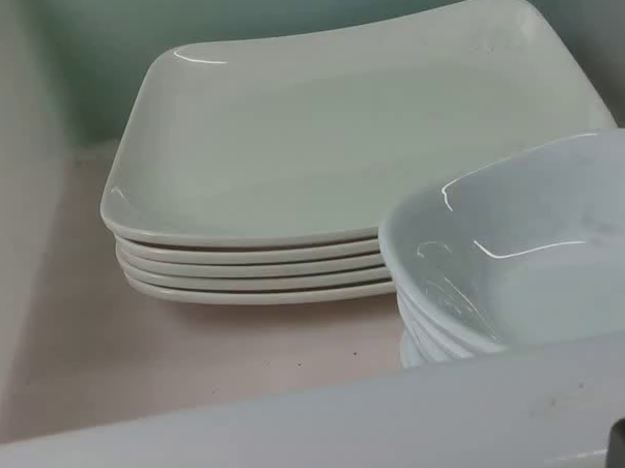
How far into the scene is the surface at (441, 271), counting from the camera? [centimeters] 27.7 centimeters.
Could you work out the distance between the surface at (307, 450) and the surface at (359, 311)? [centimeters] approx 26.6 centimeters
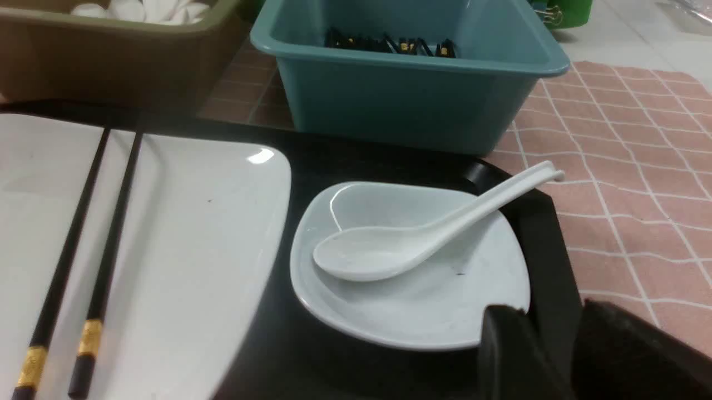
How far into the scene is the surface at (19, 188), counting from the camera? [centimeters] 33.7 centimeters.
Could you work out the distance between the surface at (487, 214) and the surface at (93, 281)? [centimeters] approx 23.4 centimeters
